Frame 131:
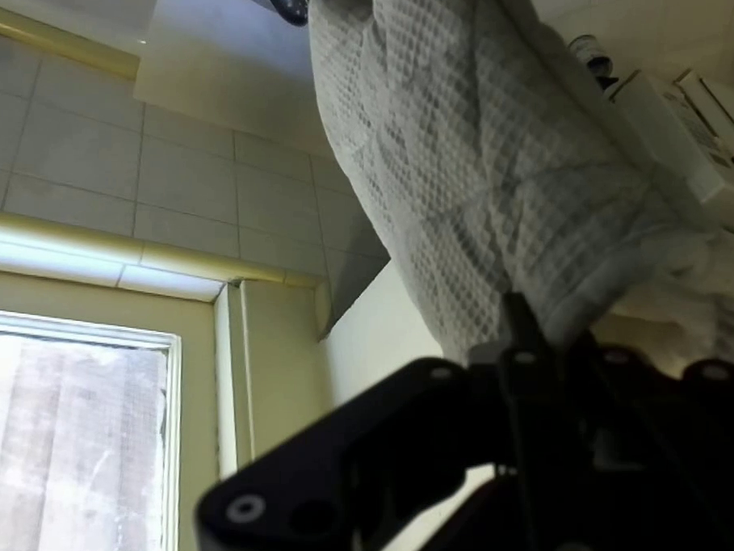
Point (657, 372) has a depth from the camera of 11.9 centimetres.
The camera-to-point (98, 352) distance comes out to 62.2 centimetres.
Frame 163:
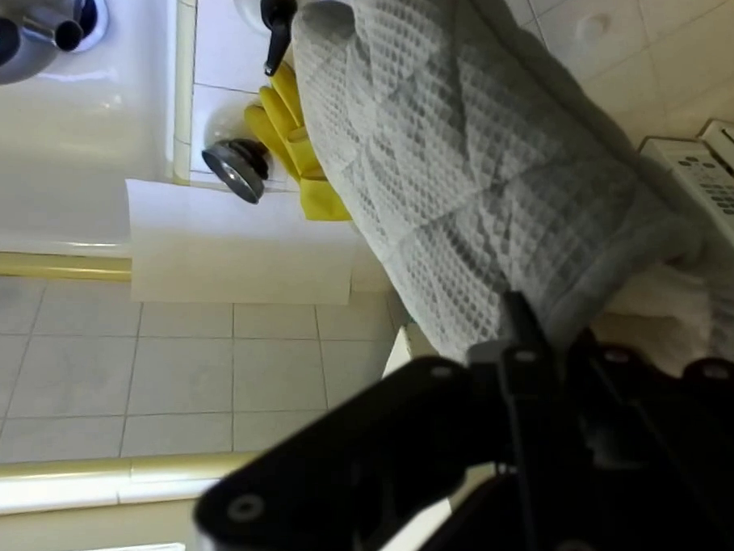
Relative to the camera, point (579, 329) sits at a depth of 13.9 centimetres.
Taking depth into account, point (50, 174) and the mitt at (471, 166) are 77.9 centimetres apart.
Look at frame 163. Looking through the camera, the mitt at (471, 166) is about 16.8 centimetres away.
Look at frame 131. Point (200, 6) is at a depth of 69.2 centimetres.
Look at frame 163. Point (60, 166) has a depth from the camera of 81.4 centimetres.
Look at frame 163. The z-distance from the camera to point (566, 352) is 13.7 centimetres.
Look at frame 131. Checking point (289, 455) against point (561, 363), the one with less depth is point (289, 455).
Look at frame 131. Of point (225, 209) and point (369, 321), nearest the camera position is point (369, 321).
